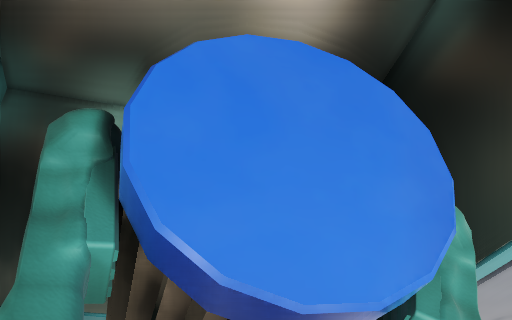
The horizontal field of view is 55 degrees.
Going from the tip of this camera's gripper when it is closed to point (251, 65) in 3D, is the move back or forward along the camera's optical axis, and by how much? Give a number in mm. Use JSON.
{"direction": "back", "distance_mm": 20}

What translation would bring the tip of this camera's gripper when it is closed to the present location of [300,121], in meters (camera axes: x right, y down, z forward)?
(0.007, -0.015, -0.027)

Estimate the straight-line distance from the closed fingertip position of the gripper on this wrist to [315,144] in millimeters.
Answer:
33

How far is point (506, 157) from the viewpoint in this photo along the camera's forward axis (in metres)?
0.274

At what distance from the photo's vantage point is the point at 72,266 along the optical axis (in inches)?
3.10

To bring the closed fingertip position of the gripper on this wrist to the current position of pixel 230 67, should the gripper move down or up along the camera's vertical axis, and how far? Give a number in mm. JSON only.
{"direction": "up", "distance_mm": 26}

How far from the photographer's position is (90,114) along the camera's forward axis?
105 millimetres

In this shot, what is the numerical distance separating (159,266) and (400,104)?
0.063 meters

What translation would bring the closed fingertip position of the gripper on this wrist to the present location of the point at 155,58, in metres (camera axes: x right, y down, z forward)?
(-0.087, -0.094, 0.294)

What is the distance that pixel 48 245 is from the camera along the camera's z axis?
8.0cm

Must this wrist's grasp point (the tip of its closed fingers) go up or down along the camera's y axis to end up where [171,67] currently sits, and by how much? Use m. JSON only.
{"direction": "up", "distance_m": 0.025}

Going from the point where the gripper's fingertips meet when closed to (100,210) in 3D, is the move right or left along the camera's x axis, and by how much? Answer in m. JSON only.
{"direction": "left", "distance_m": 0.030}

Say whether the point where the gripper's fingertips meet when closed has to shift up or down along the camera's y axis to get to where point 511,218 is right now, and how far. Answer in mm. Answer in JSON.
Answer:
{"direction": "down", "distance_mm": 24}

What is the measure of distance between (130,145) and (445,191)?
0.060m

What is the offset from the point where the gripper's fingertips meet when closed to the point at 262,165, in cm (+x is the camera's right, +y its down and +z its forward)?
(0.0, -0.6, -3.7)

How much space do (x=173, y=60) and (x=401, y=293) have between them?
6.0cm

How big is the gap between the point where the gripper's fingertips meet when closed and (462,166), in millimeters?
230

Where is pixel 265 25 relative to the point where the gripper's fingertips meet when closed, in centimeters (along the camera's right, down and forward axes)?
(0.6, -11.5, 26.6)

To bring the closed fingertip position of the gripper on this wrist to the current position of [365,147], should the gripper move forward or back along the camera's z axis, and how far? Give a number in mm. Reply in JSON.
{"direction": "back", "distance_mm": 26}

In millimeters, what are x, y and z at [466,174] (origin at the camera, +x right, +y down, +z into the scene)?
(132, 9, 307)
